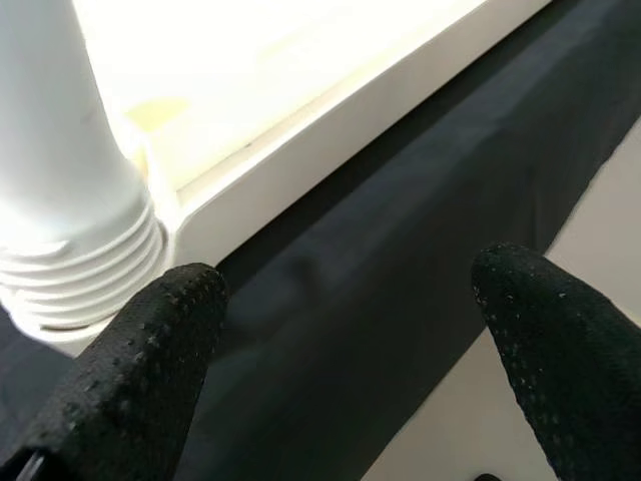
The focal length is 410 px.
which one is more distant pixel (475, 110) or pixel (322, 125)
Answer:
Pixel (475, 110).
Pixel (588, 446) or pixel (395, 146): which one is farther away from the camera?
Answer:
Pixel (395, 146).
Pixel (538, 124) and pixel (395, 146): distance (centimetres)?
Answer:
10.5 cm.
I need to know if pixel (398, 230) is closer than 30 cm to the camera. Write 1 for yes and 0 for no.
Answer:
1
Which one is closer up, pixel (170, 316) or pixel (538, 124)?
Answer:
Pixel (170, 316).
